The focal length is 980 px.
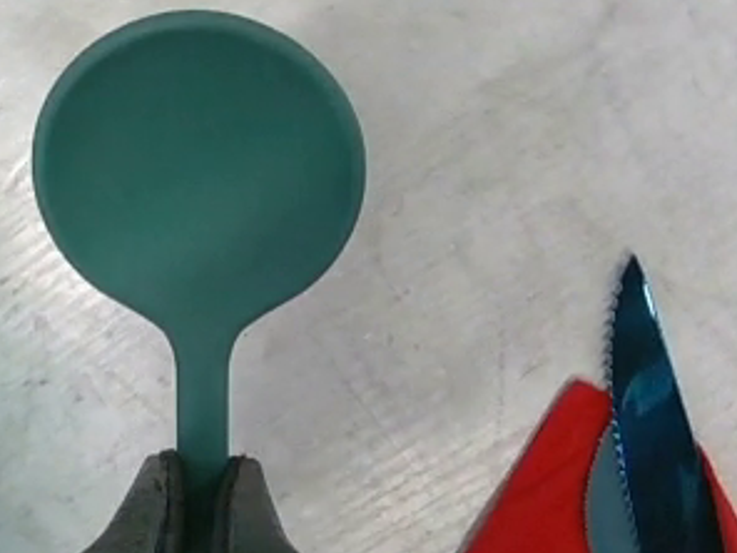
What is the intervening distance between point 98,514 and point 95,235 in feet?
0.359

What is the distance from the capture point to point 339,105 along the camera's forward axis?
0.125m

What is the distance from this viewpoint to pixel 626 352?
0.720 feet

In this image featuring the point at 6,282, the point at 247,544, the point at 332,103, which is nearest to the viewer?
the point at 247,544

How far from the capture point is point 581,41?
0.212 m

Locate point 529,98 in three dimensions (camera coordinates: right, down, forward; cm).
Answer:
(3.3, -3.6, 21.2)

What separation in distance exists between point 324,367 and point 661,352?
2.86 inches

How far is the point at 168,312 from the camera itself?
13.0 cm

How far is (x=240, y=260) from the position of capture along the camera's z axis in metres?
0.129

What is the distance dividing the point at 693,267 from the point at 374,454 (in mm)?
79

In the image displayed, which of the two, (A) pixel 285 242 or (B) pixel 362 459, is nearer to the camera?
(A) pixel 285 242

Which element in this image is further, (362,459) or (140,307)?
(362,459)

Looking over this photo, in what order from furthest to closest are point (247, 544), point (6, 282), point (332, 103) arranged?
point (6, 282)
point (332, 103)
point (247, 544)

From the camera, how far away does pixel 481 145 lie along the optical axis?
21.2 cm

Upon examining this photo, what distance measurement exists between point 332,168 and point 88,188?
0.031 metres

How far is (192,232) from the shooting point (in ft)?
0.416

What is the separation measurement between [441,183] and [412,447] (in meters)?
0.058

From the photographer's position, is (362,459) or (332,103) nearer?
(332,103)

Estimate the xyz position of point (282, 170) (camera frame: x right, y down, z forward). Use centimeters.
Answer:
(-1.1, -1.3, 12.6)

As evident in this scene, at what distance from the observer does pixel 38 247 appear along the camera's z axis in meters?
0.205

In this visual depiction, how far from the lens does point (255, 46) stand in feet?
0.396

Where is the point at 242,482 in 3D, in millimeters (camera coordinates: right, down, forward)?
(-16, 27, 124)
